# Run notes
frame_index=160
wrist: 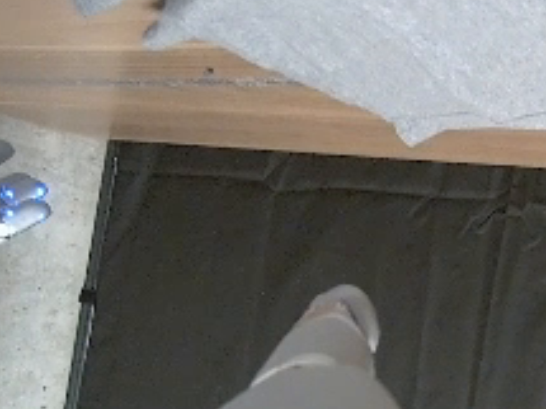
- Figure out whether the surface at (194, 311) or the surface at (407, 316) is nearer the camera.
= surface at (407, 316)
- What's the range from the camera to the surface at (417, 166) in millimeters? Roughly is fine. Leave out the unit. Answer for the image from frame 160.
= 805
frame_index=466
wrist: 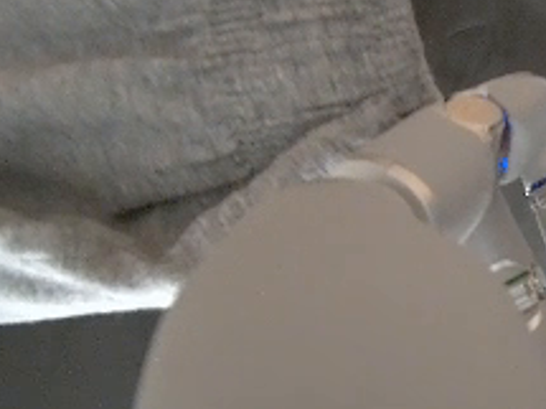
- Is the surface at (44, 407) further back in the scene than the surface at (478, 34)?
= Yes
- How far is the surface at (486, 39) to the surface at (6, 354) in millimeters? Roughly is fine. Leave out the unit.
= 787
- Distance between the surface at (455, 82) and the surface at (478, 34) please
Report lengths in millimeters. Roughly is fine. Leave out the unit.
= 55
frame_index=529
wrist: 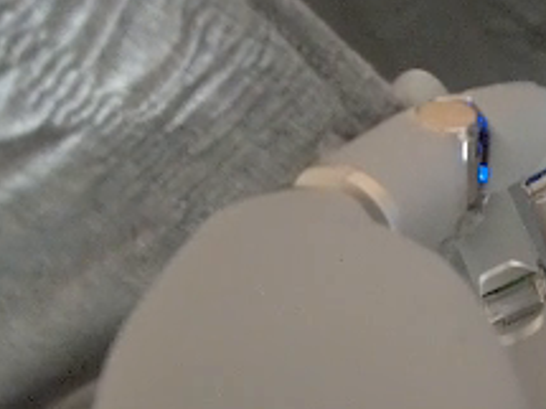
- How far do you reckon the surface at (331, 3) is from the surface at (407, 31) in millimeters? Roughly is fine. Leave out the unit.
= 76
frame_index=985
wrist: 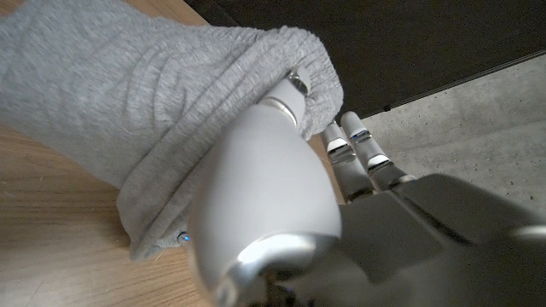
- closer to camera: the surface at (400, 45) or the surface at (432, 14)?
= surface at (432, 14)
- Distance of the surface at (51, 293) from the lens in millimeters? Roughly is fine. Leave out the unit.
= 180
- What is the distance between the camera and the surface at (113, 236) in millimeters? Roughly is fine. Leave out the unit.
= 224
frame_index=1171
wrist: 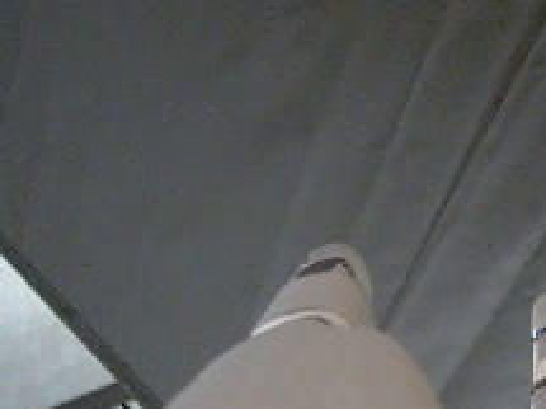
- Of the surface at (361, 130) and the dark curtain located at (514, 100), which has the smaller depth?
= dark curtain located at (514, 100)
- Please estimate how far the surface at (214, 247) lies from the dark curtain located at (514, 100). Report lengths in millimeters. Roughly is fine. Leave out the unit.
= 426
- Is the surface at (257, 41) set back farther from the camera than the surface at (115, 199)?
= No
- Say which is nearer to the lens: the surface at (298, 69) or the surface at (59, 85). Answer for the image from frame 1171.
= surface at (298, 69)
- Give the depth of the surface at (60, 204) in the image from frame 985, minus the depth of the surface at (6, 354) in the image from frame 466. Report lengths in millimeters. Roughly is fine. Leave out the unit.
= -787
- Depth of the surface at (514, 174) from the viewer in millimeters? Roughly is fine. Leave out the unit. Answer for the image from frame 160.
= 707
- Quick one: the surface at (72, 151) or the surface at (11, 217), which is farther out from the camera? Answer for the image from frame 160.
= surface at (72, 151)
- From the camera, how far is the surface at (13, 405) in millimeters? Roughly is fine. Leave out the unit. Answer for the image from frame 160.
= 1266
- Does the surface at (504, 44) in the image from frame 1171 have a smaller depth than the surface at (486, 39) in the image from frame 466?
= Yes
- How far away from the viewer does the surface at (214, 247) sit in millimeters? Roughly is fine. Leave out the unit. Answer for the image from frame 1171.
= 786
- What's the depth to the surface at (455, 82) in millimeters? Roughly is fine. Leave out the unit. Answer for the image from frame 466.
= 642
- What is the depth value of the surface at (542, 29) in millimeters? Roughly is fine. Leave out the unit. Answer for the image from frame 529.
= 562
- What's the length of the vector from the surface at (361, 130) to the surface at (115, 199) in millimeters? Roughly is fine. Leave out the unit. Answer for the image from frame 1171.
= 418
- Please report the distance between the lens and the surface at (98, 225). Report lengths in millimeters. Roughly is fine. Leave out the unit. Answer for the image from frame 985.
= 215
